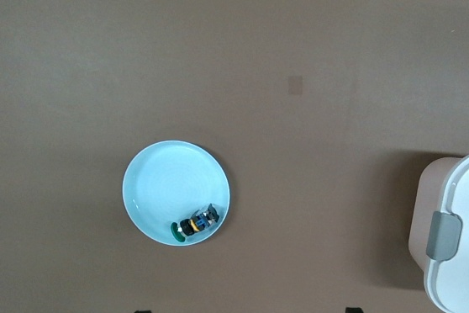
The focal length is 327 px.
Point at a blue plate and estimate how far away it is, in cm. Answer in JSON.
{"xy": [160, 189], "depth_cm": 57.4}
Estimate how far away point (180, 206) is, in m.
0.58
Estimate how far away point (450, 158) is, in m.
0.50
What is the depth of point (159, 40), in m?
0.53
